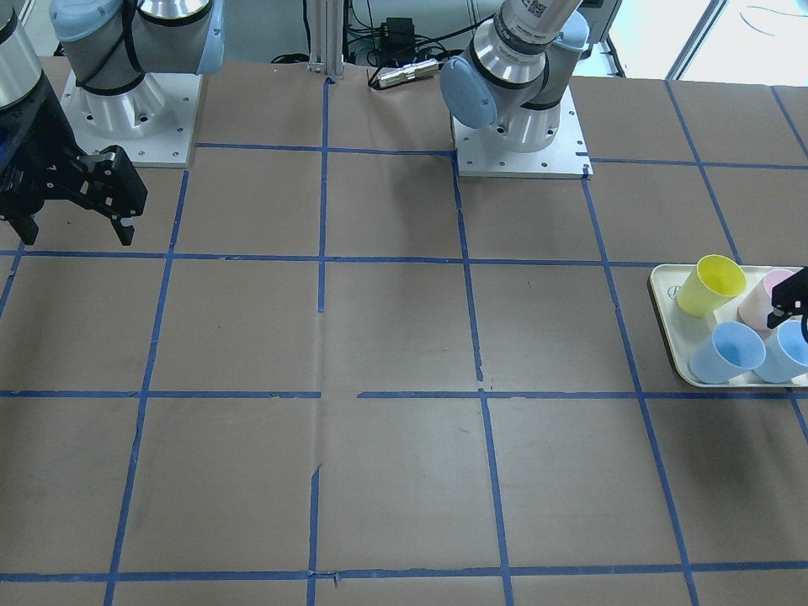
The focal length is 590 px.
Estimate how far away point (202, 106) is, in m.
1.136
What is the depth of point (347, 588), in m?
0.726
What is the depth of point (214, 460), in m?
0.797
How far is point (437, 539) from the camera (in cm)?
76.2
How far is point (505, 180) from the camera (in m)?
1.081
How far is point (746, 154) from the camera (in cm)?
114.6
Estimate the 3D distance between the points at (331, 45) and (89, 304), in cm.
66.1
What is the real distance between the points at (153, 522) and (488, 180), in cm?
78.4
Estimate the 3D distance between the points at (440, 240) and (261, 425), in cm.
42.9
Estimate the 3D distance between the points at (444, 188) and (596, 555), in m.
0.632
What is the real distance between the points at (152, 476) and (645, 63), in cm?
253.3
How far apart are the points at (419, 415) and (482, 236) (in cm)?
34.7
